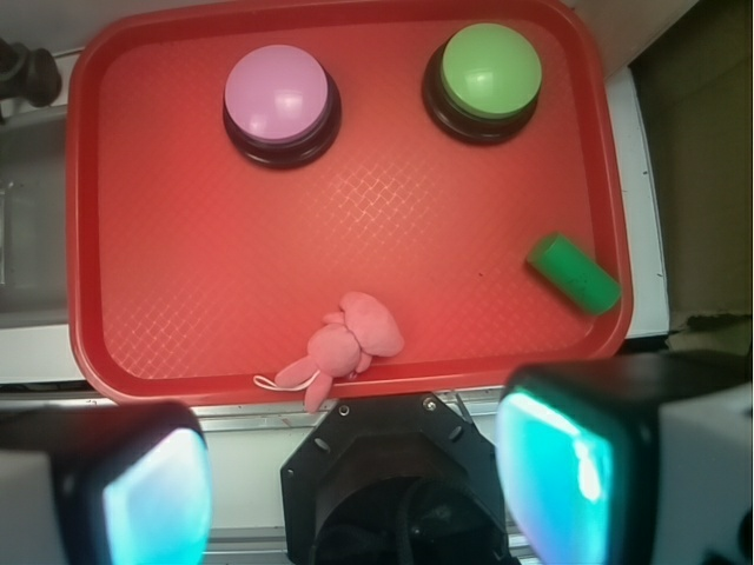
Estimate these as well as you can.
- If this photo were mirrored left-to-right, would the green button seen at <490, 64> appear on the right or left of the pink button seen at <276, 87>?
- Left.
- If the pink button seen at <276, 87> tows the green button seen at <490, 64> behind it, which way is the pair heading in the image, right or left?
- Left.
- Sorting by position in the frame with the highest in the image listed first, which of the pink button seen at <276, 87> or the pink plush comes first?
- The pink button.
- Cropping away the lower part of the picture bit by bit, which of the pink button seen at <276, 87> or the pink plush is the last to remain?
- The pink button.
